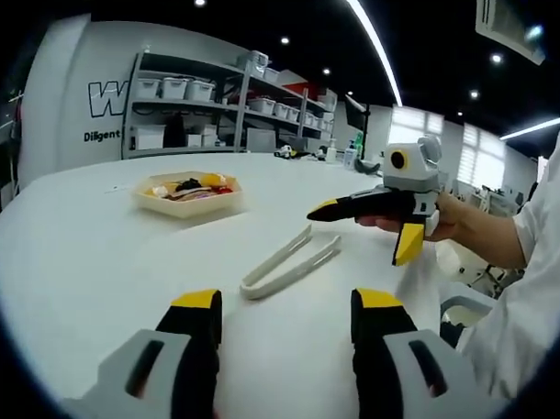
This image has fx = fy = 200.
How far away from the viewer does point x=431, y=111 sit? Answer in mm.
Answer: 3537 millimetres
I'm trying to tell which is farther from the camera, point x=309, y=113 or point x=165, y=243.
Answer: point x=309, y=113
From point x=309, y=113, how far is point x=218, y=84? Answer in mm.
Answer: 2226 millimetres
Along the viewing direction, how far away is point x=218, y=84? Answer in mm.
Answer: 2416 millimetres
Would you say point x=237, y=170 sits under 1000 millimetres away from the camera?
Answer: yep
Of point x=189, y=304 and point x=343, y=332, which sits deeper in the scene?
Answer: point x=343, y=332
